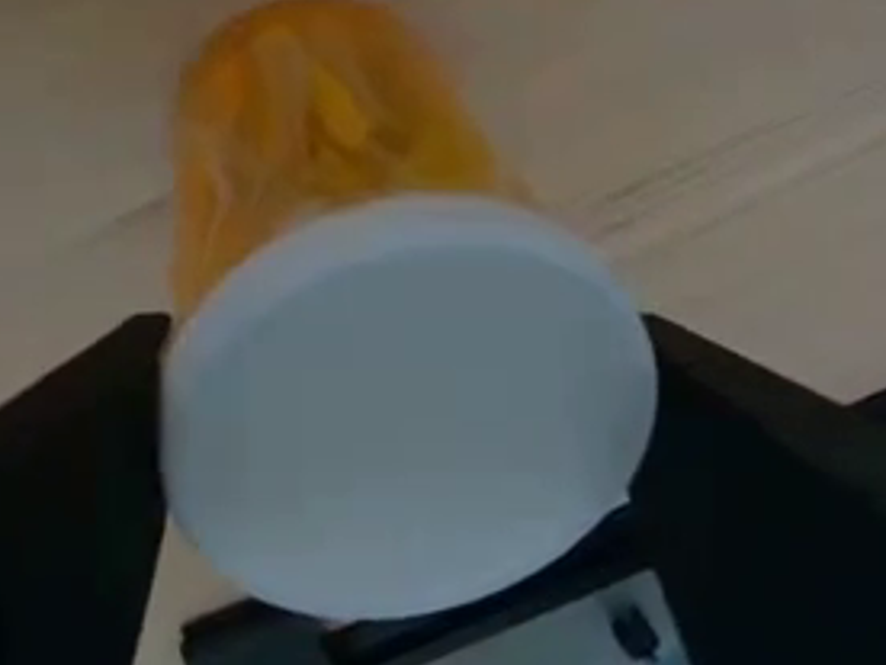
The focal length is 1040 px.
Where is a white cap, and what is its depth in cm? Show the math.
Position in the image: (412, 374)
Opposite edges: (164, 472), (648, 340)
Size in pixels = sqrt((648 - 164)^2 + (472 - 340)^2) = 502 px
Actual size ≈ 4.5 cm
Distance from the camera = focal length * actual size / size in pixels = 1040 * 4.5 / 502 = 9.3 cm
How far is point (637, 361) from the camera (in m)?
0.093
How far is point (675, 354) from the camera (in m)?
0.093
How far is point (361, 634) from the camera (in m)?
0.204
